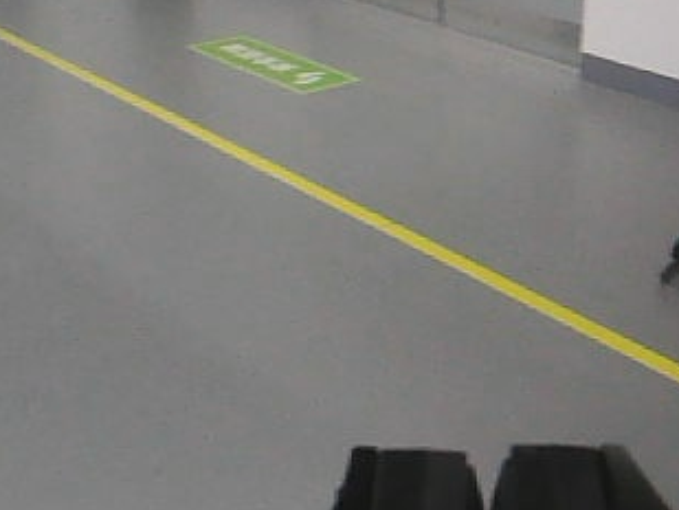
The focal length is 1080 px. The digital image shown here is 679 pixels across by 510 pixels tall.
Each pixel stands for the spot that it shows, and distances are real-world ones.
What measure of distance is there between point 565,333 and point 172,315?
869 mm

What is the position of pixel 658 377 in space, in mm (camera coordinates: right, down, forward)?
(660, 256, 2200)

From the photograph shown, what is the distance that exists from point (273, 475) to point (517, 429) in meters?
0.462

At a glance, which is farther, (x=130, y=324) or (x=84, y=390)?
(x=130, y=324)

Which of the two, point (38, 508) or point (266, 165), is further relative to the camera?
point (266, 165)

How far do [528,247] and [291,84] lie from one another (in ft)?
4.988

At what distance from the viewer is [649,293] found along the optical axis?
2.527 m

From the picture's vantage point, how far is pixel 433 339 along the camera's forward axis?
2.353 m

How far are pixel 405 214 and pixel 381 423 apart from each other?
3.223 ft

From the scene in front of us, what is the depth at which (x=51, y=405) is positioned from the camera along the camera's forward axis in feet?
7.084

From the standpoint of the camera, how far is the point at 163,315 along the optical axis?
2.470 metres

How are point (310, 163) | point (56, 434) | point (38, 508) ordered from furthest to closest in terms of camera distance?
point (310, 163)
point (56, 434)
point (38, 508)

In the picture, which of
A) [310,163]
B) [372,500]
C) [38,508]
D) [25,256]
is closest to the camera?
[372,500]

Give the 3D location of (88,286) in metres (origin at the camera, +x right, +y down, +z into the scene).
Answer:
(-0.567, 0.072, 2.599)

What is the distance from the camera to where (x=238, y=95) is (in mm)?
3893

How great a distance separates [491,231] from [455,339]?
57.8cm

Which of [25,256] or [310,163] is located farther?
[310,163]

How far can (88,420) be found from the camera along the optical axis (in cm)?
211.2

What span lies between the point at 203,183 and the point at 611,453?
3071mm

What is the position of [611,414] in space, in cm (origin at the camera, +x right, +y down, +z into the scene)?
(53.1, 31.3, 208.1)

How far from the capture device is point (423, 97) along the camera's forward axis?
3.869 meters

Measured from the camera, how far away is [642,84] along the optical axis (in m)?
3.801

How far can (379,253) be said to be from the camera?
2742 millimetres
